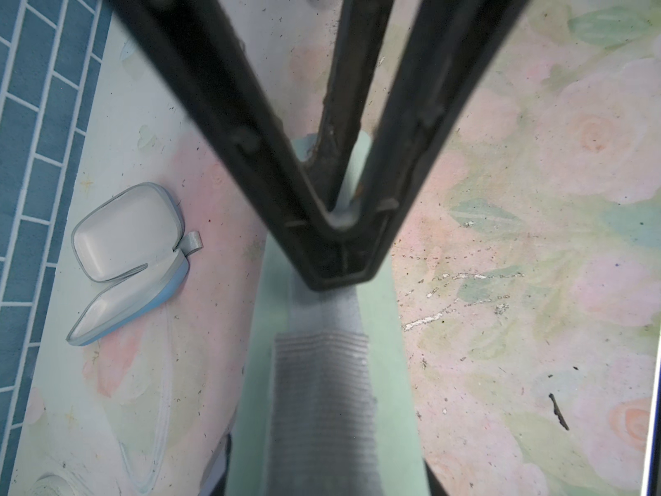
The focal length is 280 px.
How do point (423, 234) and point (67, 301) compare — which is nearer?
point (423, 234)

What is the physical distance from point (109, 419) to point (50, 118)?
0.430 meters

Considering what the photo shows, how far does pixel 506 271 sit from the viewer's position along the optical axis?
0.714 feet

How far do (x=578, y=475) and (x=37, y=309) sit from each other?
2.236 feet

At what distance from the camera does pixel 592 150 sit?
21.2 centimetres

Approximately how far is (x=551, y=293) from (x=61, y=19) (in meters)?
0.715

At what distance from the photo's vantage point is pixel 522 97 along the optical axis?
23.5 cm

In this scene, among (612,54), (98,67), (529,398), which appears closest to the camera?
(529,398)

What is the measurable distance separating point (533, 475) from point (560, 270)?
0.138 m

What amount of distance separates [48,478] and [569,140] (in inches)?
27.98

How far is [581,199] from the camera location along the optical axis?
209 millimetres

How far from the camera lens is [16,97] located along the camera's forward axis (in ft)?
1.314

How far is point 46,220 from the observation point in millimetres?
436

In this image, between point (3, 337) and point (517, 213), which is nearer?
point (517, 213)

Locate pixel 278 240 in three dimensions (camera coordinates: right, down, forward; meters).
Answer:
(-0.013, -0.001, 0.070)

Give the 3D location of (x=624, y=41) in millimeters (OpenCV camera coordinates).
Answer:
(215, -141, 217)

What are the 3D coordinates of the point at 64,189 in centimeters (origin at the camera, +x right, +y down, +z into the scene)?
(-43.5, -9.0, 45.4)

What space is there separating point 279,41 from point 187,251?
25.6 centimetres

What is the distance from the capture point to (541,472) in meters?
0.188

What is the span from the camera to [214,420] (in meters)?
0.286

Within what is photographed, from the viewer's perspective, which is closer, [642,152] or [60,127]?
[642,152]

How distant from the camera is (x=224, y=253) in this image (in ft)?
1.040

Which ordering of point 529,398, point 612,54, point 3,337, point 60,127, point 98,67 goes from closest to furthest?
point 529,398 → point 612,54 → point 3,337 → point 60,127 → point 98,67
